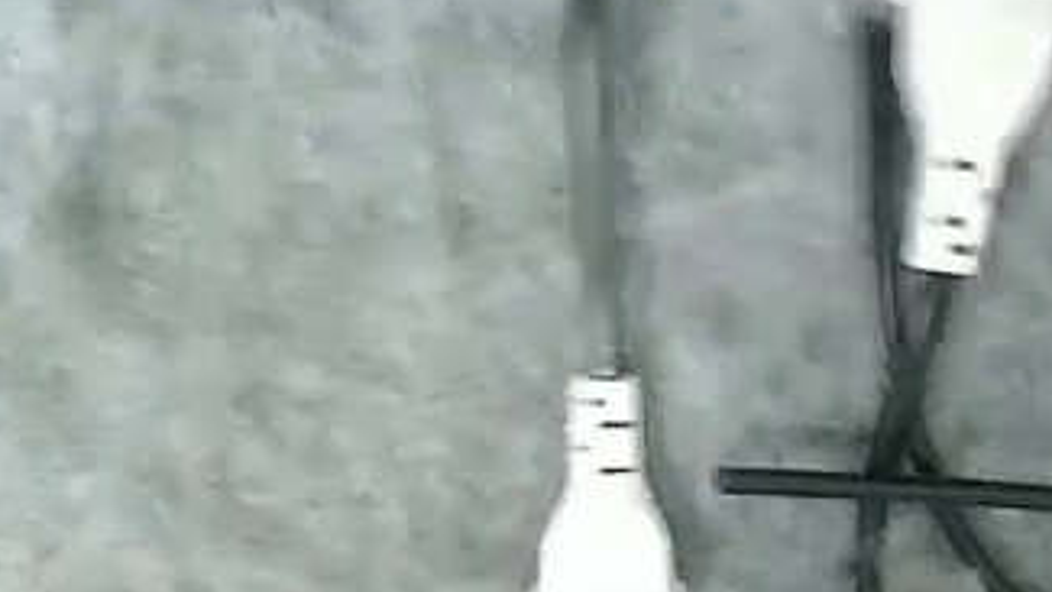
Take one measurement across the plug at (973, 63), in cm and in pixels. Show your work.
Actual span ≈ 2.2 cm
Edges: (893, 30), (1045, 93)
Apparent span = √((1045 − 893)² + (93 − 30)²) = 165 px
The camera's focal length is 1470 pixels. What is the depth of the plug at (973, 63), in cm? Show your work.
Depth = focal length × actual span / apparent span = 1470 × 2.2 / 165 = 19.6 cm
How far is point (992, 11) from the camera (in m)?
0.19
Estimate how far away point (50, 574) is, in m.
0.24
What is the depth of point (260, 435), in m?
0.23
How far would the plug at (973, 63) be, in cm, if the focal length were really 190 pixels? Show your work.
Depth = focal length × actual span / apparent span = 190 × 2.2 / 165 = 2.5 cm
